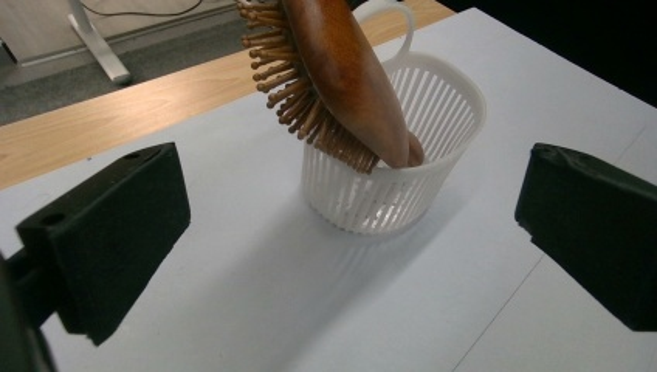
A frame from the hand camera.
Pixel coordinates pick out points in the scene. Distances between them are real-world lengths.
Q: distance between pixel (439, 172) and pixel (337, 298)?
About 11.1cm
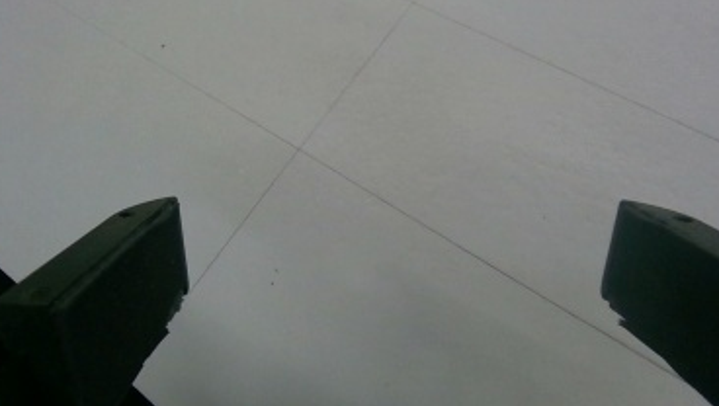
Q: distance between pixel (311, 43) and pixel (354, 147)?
About 5.9cm
